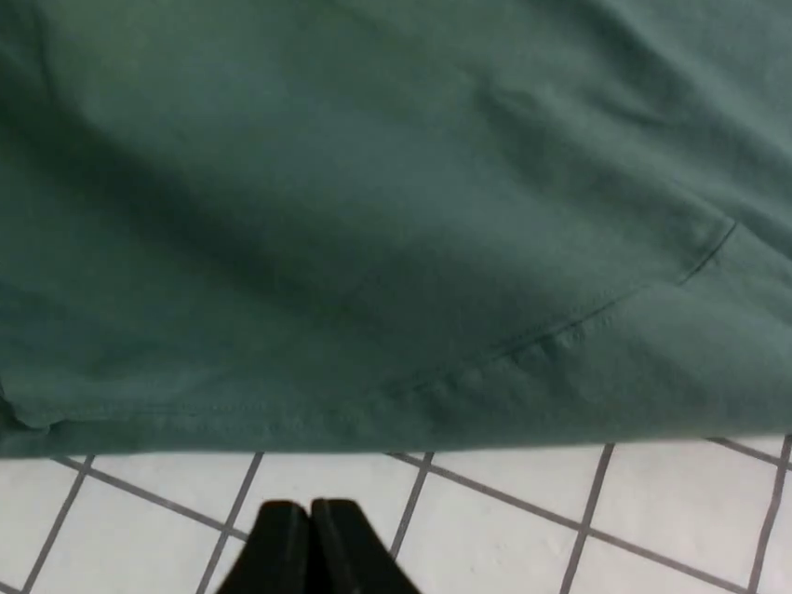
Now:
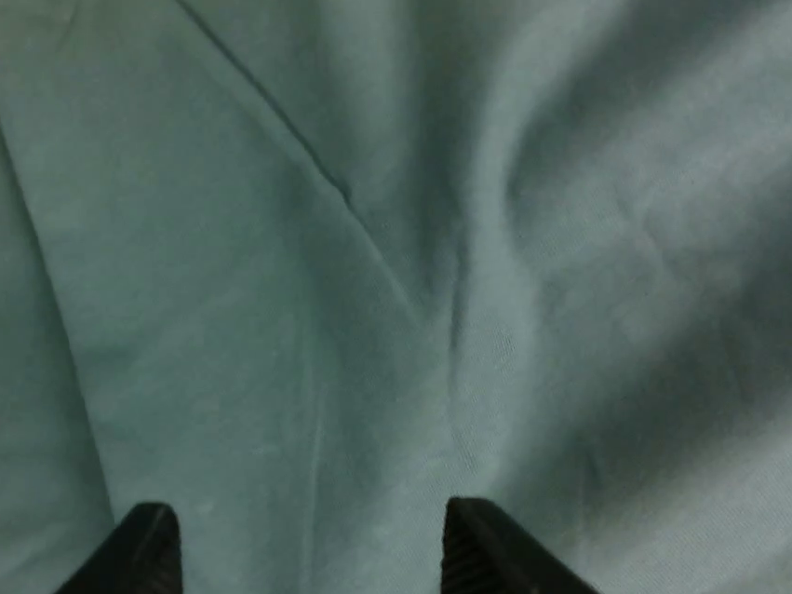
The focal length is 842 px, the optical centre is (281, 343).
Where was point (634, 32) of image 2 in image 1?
[91, 86]
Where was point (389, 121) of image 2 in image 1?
out of view
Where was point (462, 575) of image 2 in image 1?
on the gripper
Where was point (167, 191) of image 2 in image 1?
out of view
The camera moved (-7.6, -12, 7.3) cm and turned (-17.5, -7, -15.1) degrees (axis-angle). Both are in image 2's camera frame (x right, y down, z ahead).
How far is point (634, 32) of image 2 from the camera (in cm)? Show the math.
In image 1: (91, 86)
Lens distortion: small
Without the rotation = (91, 86) rotated by (17.5, 7, 15.1) degrees = (295, -261)
Parallax in x = 295 - 634 = -339 px
Pixels from centre = 295 - 281 = 14 px
Depth = (focal length × move right - pixels from centre × move ahead) / parallax = (842 × (-7.6) - 14 × 7.3) / (-339) = (-6399.2 - 102.2) / (-339) = -6501.4 / (-339) = 19.2 cm
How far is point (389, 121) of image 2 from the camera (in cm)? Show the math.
In image 1: out of view, so can't triangulate
Depth by eye ≈ 20.1 cm
